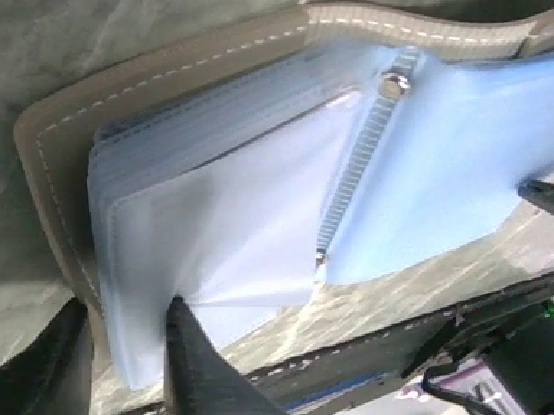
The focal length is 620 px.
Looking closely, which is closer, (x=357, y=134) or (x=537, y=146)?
(x=357, y=134)

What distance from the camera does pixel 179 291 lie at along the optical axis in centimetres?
13.6

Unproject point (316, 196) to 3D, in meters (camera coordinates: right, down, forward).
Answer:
(0.008, -0.002, 0.142)

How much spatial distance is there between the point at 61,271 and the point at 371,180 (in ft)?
0.254

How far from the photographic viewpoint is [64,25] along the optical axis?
0.093m

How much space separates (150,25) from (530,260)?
349 mm

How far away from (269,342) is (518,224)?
5.54 inches

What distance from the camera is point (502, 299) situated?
17.68 inches

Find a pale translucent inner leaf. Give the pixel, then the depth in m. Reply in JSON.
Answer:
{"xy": [224, 226], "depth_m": 0.128}

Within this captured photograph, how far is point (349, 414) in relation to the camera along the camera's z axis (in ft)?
1.640

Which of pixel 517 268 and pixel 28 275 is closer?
pixel 28 275

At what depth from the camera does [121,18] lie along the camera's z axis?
0.099m

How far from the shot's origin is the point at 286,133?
0.393ft

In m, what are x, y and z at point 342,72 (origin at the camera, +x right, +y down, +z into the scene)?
(0.012, -0.026, 0.129)

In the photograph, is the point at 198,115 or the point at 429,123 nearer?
the point at 198,115

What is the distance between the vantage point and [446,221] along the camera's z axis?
0.626 feet

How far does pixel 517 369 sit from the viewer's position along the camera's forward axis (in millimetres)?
472

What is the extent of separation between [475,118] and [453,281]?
21.8 centimetres
